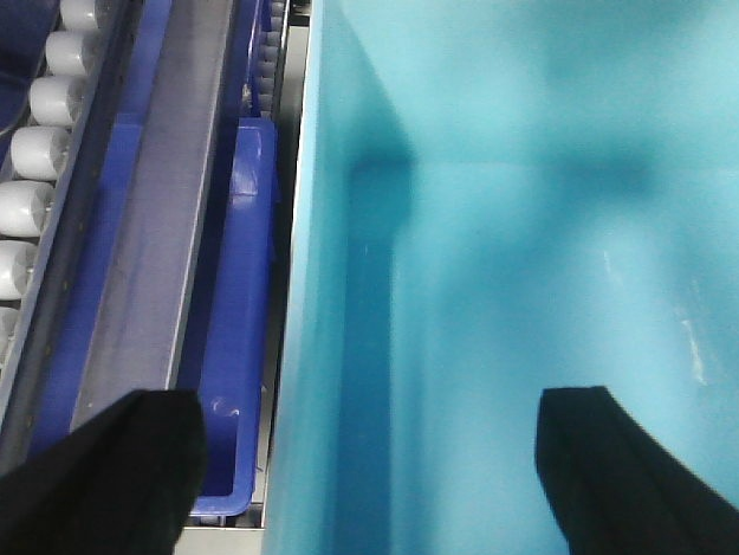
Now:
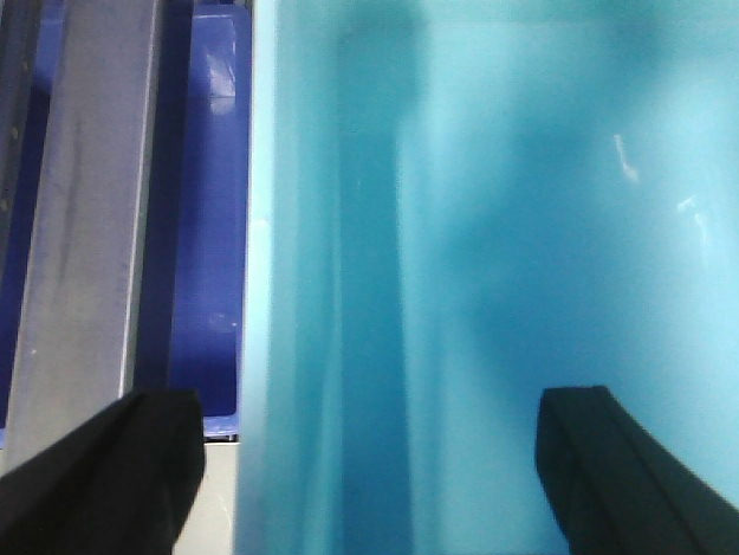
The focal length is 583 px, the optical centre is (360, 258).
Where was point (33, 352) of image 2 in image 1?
[90, 405]
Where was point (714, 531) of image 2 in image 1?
on the gripper
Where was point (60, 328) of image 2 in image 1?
[113, 388]
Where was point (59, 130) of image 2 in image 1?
[127, 227]
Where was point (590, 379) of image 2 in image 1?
hidden
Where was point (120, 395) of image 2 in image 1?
hidden
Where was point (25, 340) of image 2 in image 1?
[83, 396]
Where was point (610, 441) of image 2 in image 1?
on the gripper
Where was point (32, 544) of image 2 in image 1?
on the gripper
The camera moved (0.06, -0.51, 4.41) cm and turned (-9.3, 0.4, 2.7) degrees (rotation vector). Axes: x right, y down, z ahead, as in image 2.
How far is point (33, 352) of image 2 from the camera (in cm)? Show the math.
Same point in image 1: (90, 405)
Lens distortion: small
Without the rotation = (90, 405) rotated by (9.3, -0.4, -2.7) degrees = (98, 320)
Disparity in x = 98 - 33 = 65 px
Pixels from centre = 98 - 360 = -262 px
Depth = (focal length × move right - pixels from centre × move ahead) / disparity = (583 × 0.06 - (-262) × 4.41) / 65 = (34.98 - (-1155.42)) / 65 = 1190.4 / 65 = 18.3 cm
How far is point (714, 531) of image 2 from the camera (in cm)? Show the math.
Same point in image 1: it moves with the camera, so can't triangulate
Depth ≈ 7.1 cm
